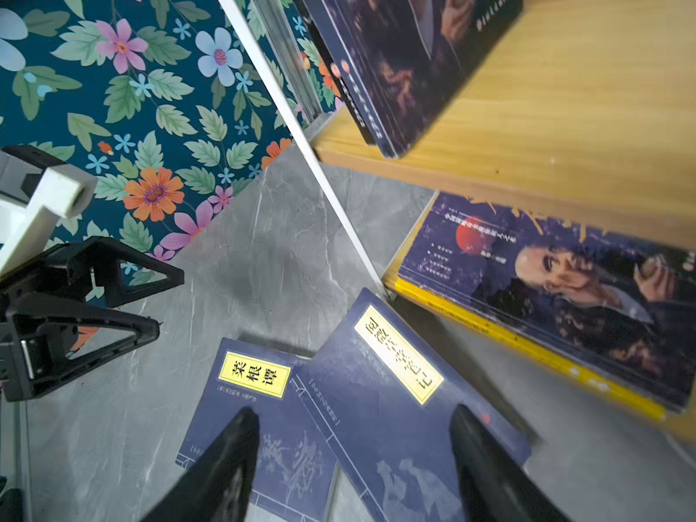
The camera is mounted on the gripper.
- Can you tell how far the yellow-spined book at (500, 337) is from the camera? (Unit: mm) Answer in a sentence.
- Looking through the camera, the yellow-spined book at (500, 337) is about 247mm away.
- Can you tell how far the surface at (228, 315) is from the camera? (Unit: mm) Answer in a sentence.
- Looking through the camera, the surface at (228, 315) is about 432mm away.
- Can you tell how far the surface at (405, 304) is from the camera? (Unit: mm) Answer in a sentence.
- Looking through the camera, the surface at (405, 304) is about 346mm away.
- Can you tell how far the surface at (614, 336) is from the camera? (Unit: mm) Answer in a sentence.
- Looking through the camera, the surface at (614, 336) is about 206mm away.
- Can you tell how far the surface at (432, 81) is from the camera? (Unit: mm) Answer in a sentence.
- Looking through the camera, the surface at (432, 81) is about 157mm away.
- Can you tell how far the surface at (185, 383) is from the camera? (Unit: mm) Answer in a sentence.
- Looking through the camera, the surface at (185, 383) is about 394mm away.
